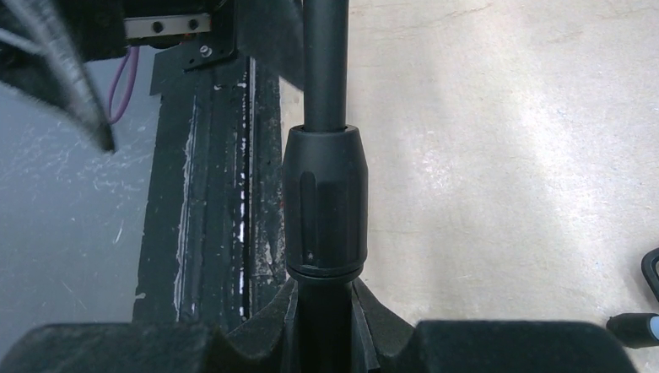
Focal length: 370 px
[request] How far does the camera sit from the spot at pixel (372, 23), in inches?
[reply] Approximately 15.0 inches.
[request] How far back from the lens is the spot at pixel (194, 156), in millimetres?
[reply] I'd estimate 382 millimetres.
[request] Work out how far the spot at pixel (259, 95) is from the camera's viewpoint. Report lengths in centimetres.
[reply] The spot at pixel (259, 95) sits about 39.4 centimetres away.
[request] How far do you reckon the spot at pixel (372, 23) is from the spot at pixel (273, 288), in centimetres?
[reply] Straight line: 28.0 centimetres.
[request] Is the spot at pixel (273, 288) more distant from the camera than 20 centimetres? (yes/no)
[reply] Yes
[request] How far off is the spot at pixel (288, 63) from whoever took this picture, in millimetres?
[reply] The camera is 180 millimetres from the spot at pixel (288, 63).
